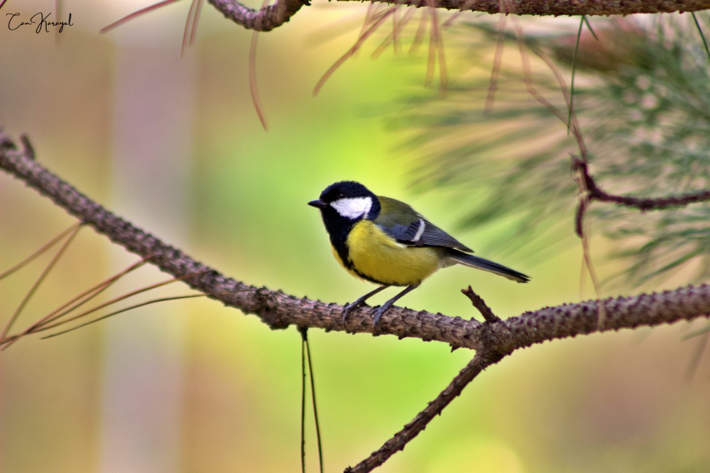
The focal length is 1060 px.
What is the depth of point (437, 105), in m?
0.51
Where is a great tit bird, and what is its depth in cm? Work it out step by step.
Location: (391, 242)
Edge pixels: (308, 204), (527, 281)
Apparent size = √((527 − 308)² + (281 − 204)²) = 232 px
True size ≈ 13.3 cm
Distance = focal length × true size ÷ apparent size = 1060 × 13.3 ÷ 232 = 60.8 cm
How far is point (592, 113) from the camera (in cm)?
48.7
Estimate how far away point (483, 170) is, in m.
0.50
